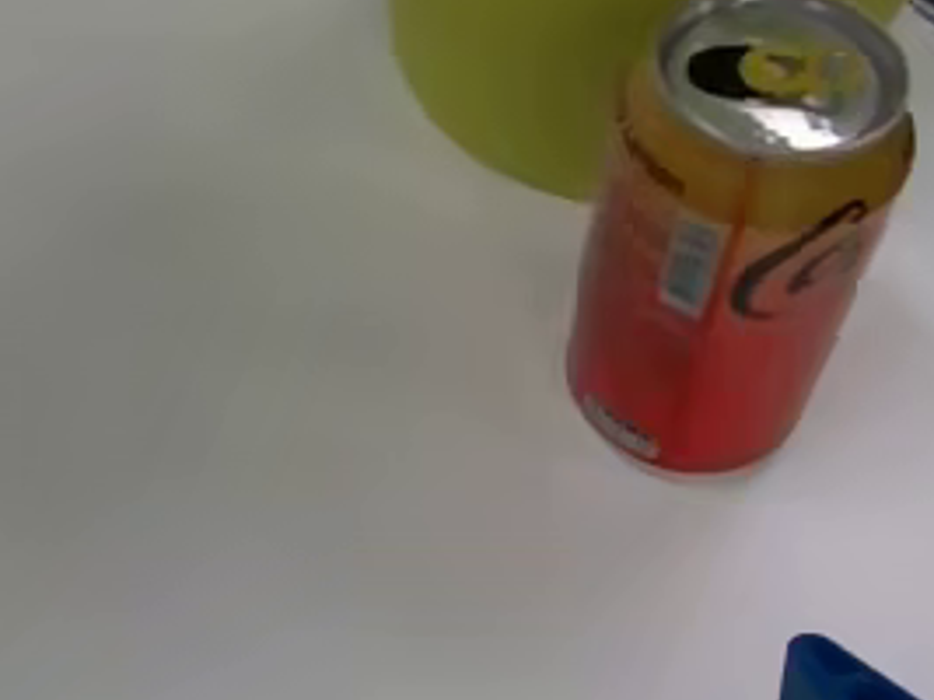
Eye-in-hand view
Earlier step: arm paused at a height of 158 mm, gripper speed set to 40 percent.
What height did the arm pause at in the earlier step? The arm paused at a height of 158 mm.
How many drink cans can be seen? Just one
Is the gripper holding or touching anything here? No, nothing appears to be held or touched by a gripper in this view.
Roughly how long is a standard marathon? About 42.2 kilometres
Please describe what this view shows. A red and gold drink can with dark lettering stands on a plain white surface, with its top opened. Behind it is part of a rounded yellow-green object, and a bit of something blue shows at the bottom right corner. The picture is rather blurry.
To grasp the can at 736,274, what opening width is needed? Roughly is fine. About 61 mm.
